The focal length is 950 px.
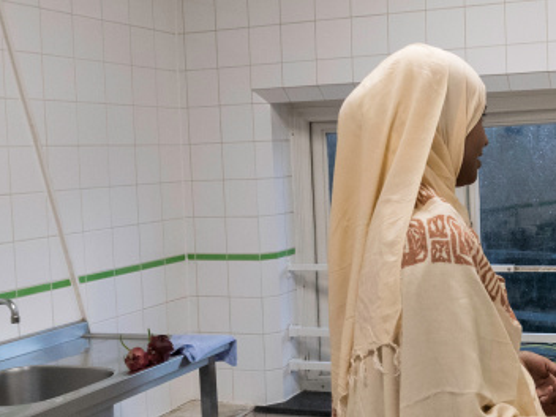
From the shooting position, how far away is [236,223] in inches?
158

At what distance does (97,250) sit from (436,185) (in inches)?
91.0

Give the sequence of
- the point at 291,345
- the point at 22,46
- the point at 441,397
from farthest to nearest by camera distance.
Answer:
the point at 291,345 → the point at 22,46 → the point at 441,397

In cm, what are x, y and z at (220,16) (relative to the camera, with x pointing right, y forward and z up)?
(-21, 404, 77)

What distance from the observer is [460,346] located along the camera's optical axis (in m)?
1.33

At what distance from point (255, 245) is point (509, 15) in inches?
53.6

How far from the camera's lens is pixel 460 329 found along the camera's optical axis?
1332mm

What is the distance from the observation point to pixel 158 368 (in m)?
2.95

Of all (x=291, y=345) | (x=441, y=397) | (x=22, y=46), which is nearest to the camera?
(x=441, y=397)

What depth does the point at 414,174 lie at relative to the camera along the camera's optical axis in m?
1.44

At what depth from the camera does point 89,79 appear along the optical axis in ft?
12.0

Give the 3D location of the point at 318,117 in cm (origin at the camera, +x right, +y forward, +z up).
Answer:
(18, 409, 38)

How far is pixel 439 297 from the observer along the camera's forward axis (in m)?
1.34

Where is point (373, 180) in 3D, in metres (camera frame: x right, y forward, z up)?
(0.15, 1.48, 0.04)

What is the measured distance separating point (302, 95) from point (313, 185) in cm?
43

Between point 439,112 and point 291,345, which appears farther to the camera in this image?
point 291,345

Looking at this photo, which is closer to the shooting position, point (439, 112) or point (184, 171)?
point (439, 112)

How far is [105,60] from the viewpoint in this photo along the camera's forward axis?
373 cm

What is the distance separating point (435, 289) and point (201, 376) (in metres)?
2.01

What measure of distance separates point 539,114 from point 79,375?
194 cm

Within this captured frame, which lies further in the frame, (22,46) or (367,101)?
(22,46)

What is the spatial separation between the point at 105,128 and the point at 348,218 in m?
2.32

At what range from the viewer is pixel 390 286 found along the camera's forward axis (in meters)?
1.37
